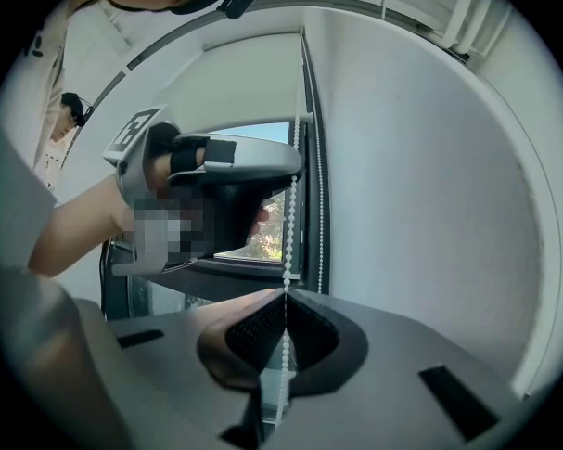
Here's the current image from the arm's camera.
From the camera, how far is the spot at (337, 199)? A rough figure will do.
Answer:
21 centimetres.
Is it the spot at (320, 254) or the spot at (165, 168) that's farther from the camera?
Answer:
The spot at (320, 254).
Which lies at the greater depth: the spot at (223, 299) or the spot at (225, 195)?
Answer:
The spot at (223, 299).
Compare the depth of the spot at (299, 237) and the spot at (258, 154); which is closer to the camera?
Answer:
The spot at (258, 154).
Kindly provide the distance between the spot at (337, 199) and the spot at (223, 299). A rough figure will do.
Answer:
30 centimetres.
